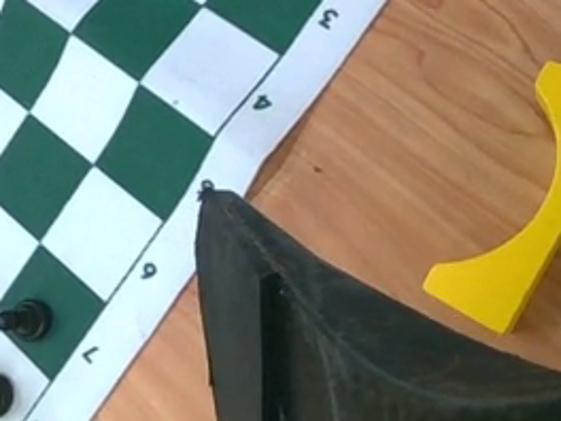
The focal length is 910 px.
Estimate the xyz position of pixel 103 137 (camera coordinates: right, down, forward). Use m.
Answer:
(-0.067, -0.027, 0.341)

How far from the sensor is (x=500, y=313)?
0.277 meters

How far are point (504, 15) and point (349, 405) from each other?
0.256 meters

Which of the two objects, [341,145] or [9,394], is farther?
[9,394]

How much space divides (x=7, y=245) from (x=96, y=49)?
0.085 meters

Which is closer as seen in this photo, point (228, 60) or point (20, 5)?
point (228, 60)

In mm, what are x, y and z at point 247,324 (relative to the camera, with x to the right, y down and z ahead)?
(-4, 12, 105)

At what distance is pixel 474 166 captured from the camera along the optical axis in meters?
0.307

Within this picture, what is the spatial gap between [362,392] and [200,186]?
0.261 meters

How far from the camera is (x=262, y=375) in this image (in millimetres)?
100

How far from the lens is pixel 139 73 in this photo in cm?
33.7

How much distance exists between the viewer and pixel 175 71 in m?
0.333

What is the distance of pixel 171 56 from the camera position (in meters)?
0.334

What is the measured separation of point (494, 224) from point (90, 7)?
0.164 meters

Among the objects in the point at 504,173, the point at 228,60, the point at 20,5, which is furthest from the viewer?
the point at 20,5

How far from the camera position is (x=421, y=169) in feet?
1.021

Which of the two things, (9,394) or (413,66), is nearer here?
(413,66)

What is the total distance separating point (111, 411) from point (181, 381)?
0.097 ft

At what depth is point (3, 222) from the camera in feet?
1.153

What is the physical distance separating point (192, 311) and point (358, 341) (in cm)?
24.7

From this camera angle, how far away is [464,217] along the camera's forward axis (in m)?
0.307

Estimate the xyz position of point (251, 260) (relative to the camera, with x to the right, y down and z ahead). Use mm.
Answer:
(-4, 6, 108)

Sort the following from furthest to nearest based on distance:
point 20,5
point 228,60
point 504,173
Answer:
point 20,5, point 228,60, point 504,173
